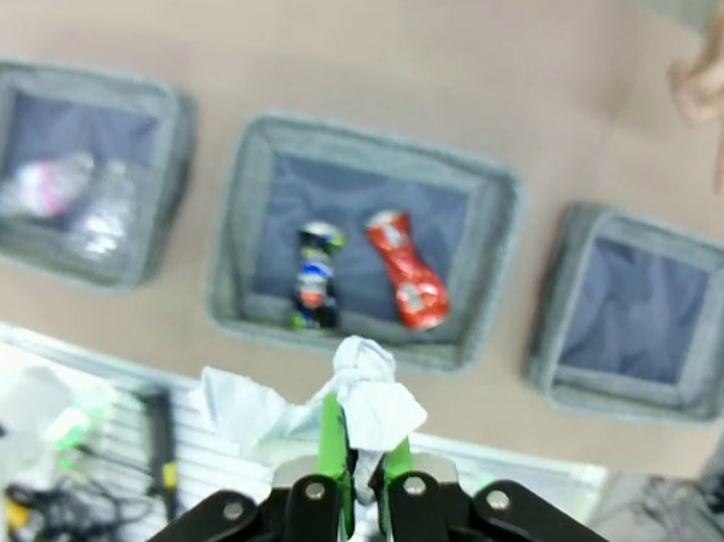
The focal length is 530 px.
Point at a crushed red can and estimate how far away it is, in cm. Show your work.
Location: (421, 297)
Edges: (385, 211), (432, 326)
Size in pixels = sqrt((432 - 385)**2 + (326 - 211)**2) = 124 px
True size ~ 12.7 cm
Distance = focal length * true size / size in pixels = 530 * 12.7 / 124 = 54.3 cm
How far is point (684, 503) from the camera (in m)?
1.551
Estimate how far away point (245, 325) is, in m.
0.528
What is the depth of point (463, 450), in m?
0.781
